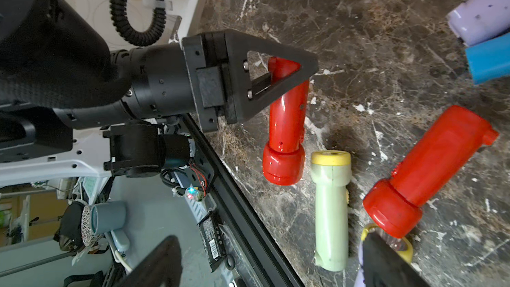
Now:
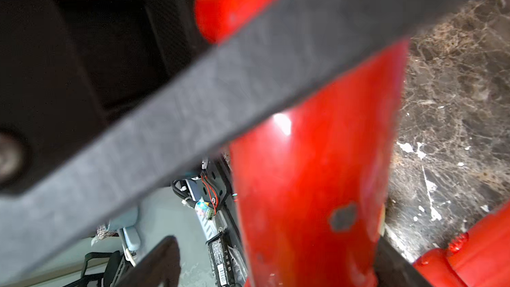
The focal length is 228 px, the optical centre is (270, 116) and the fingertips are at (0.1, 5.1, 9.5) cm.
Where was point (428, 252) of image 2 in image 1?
[377, 182]
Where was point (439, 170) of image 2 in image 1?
[384, 121]
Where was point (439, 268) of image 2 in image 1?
[385, 190]
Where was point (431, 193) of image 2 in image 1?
[380, 140]
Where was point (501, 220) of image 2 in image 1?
[421, 145]
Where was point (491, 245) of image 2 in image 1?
[415, 164]
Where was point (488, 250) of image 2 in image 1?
[414, 168]
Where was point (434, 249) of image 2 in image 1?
[381, 179]
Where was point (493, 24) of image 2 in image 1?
[413, 6]
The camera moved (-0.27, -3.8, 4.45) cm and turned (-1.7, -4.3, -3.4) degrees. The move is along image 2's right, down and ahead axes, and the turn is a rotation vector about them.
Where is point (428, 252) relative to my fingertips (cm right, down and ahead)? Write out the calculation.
Match in image 1: (377, 182)
Lens distortion: small
With the camera's turn undone = (377, 182) rotated by (1.7, 4.3, 3.4) degrees = (394, 184)
Disparity in y = 184 - 252 = -68 px
Pixels from centre = 184 - 116 = 68 px
Depth = (focal length × move down - pixels from centre × move ahead) / disparity = (228 × (-3.8) - 68 × 4.45) / (-68) = (-866.4 - 302.6) / (-68) = -1169 / (-68) = 17.2 cm
Right of the camera ≈ 11.9 cm
Down from the camera ≈ 9.5 cm
From the fingertips = (right, down, depth) - fingertips = (11.9, 9.5, 17.2) - (0.1, 5.1, 9.5) = (11.8, 4.4, 7.7) cm
If I closed now, would that point be between the fingertips? no
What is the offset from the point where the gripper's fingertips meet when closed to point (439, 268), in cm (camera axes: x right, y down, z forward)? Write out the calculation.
Match in image 1: (385, 190)
Lens distortion: small
With the camera's turn undone = (385, 190) rotated by (1.7, 4.3, 3.4) degrees = (401, 193)
Disparity in y = 193 - 268 = -75 px
Pixels from centre = 193 - 116 = 77 px
Depth = (focal length × move down - pixels from centre × move ahead) / disparity = (228 × (-3.8) - 77 × 4.45) / (-75) = (-866.4 - 342.65) / (-75) = -1209.05 / (-75) = 16.1 cm
Right of the camera ≈ 11.9 cm
Down from the camera ≈ 10.0 cm
From the fingertips = (right, down, depth) - fingertips = (11.9, 10.0, 16.1) - (0.1, 5.1, 9.5) = (11.8, 4.9, 6.6) cm
If I closed now, would that point be between the fingertips? no
